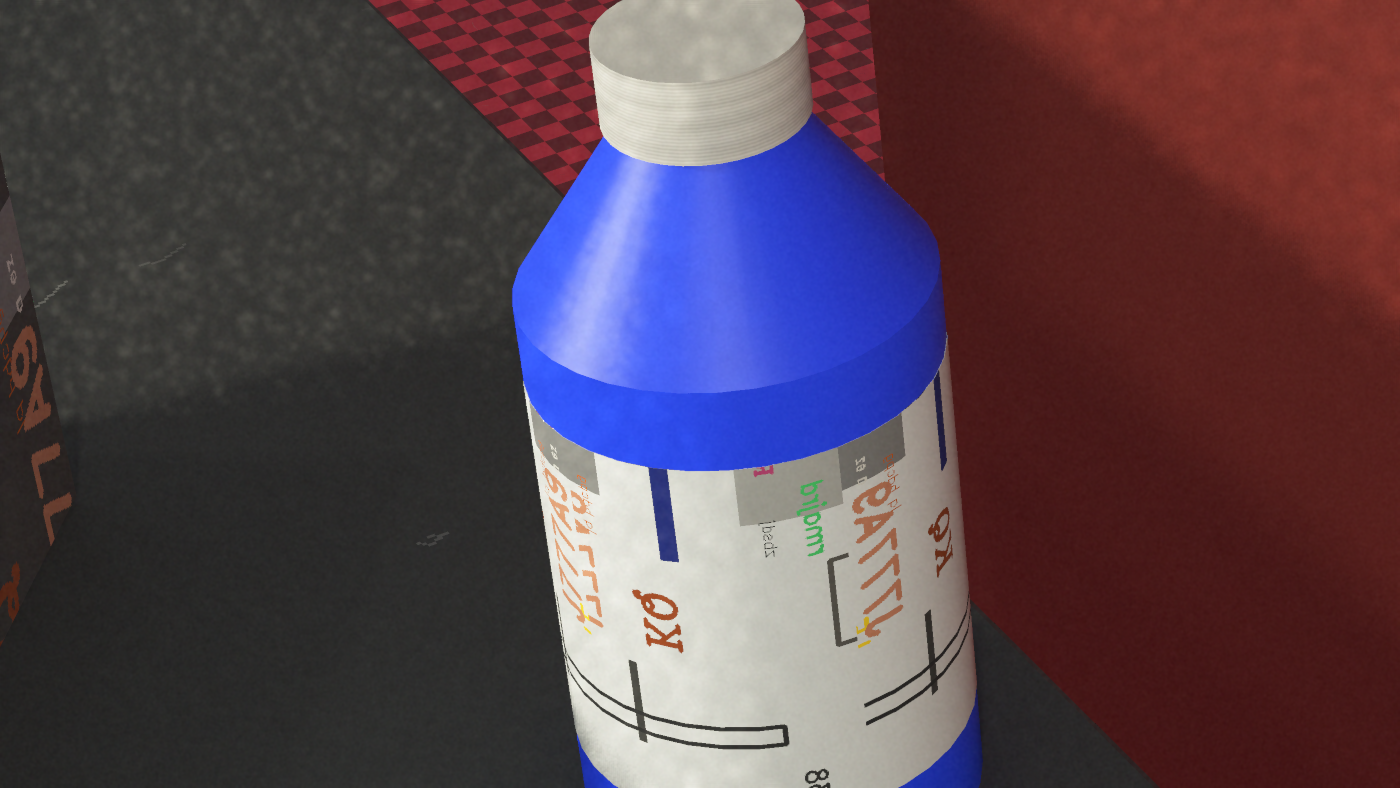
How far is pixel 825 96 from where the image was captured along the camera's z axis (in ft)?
9.020

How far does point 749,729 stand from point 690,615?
0.84 inches

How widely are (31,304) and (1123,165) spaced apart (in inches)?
13.80

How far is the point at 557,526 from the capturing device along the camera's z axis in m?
0.616

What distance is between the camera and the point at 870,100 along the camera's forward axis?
2.739m

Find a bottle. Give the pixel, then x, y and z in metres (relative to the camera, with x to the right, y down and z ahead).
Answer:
[745,430], at (0.006, 0.005, 0.586)

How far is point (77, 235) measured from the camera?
0.819 meters

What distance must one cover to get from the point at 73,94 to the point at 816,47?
1956 mm

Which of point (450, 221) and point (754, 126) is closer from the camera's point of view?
point (754, 126)

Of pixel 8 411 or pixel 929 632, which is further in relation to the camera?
pixel 8 411

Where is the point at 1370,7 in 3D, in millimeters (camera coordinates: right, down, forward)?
(137, -79, 866)

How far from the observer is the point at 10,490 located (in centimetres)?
71.0

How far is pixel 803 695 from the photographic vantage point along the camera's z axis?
611 millimetres

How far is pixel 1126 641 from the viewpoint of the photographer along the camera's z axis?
3.558 ft

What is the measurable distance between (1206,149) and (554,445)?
14.93 inches

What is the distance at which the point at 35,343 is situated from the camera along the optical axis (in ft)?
2.365

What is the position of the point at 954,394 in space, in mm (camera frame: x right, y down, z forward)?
(68, 0, 1135)

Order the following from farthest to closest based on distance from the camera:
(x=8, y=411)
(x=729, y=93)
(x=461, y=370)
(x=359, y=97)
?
(x=359, y=97)
(x=461, y=370)
(x=8, y=411)
(x=729, y=93)
